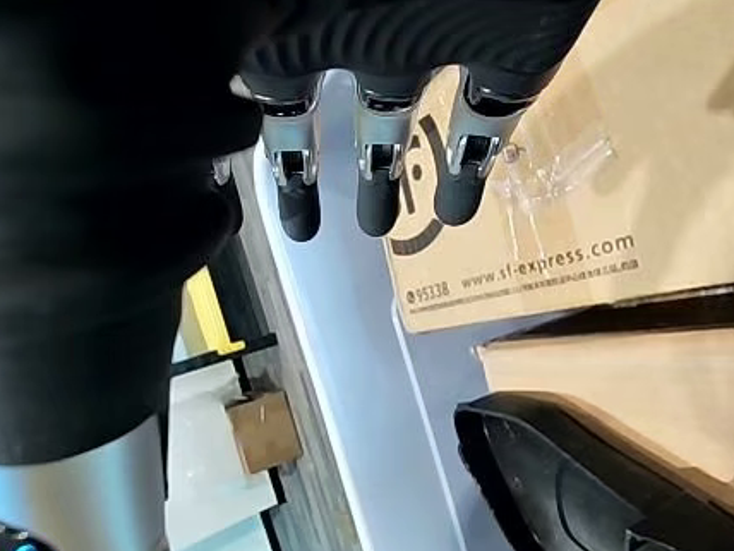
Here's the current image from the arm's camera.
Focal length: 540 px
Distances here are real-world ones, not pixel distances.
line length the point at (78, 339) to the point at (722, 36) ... 8.8 inches
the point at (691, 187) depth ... 8.3 inches
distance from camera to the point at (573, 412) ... 13.2 inches
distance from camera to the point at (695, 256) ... 8.5 inches
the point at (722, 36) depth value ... 7.7 inches
